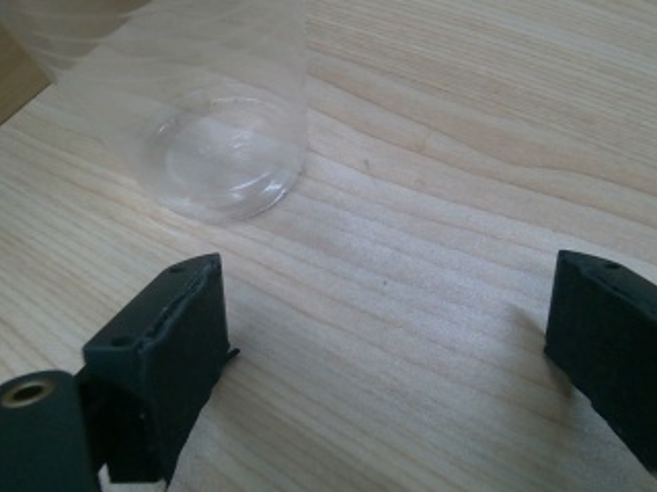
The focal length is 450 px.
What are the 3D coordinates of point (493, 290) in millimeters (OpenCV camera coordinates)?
(41, 11, 108)

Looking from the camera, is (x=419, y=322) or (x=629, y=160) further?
(x=629, y=160)

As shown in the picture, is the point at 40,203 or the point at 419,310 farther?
the point at 40,203

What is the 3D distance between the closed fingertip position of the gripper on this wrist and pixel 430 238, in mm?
16

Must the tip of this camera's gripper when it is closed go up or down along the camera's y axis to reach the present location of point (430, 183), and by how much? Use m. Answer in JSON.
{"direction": "up", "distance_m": 0.024}

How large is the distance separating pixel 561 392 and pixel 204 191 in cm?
9.5

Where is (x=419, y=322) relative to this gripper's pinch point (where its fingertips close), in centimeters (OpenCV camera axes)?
(0.8, 1.2, -0.7)

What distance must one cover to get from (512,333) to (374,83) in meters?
0.09

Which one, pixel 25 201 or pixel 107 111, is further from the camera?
pixel 25 201

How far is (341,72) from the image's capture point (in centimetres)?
14.9

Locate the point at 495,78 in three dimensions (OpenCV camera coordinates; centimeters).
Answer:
(5.6, -5.6, 14.5)

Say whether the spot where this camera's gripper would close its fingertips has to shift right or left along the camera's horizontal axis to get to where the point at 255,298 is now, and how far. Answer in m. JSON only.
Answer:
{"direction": "left", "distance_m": 0.032}

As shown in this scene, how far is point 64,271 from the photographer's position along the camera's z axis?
116 millimetres

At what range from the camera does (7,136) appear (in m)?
0.14

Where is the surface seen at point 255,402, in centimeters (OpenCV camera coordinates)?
(-1.6, 3.4, 9.8)

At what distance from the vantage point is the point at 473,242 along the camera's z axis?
0.12 meters

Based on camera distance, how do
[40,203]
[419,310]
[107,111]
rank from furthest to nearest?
[40,203], [419,310], [107,111]

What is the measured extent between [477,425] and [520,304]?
3.1 centimetres

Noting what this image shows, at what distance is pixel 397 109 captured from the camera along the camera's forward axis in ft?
0.46

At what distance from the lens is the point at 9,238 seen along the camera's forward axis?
12.1 cm

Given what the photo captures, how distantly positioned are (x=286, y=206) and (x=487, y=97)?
0.07 m

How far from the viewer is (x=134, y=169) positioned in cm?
10.6

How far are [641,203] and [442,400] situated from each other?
0.262ft

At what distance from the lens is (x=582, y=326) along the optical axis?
7.8 cm

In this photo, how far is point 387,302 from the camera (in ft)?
0.35

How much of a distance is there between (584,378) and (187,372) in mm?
69

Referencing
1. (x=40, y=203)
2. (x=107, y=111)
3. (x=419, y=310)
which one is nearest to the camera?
(x=107, y=111)
